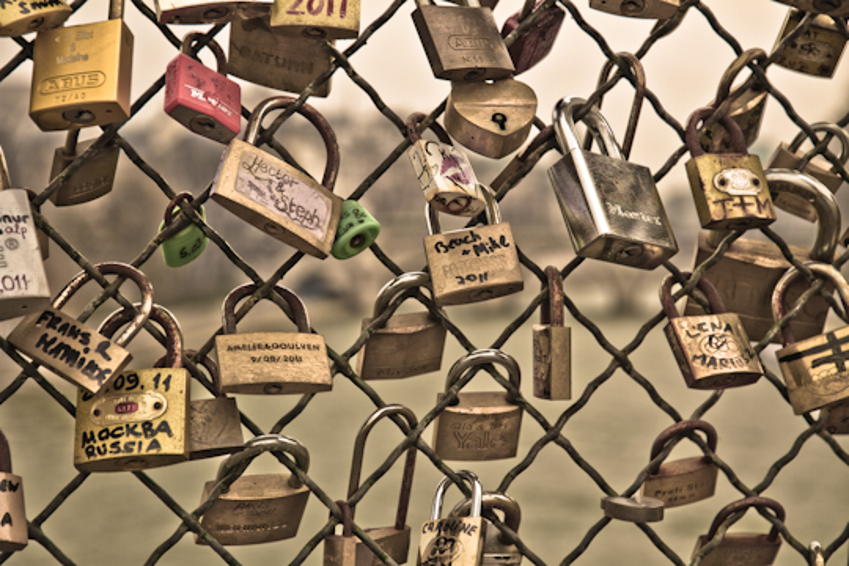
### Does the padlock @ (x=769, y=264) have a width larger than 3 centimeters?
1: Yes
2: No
1

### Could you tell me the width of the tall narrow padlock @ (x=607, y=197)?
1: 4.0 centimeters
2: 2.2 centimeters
1

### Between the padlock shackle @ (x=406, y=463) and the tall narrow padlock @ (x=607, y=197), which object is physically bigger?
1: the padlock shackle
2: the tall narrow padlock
2

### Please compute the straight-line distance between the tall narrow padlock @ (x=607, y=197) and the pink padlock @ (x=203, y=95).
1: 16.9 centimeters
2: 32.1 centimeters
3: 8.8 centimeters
1

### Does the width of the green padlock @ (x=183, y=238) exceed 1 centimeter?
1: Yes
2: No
1

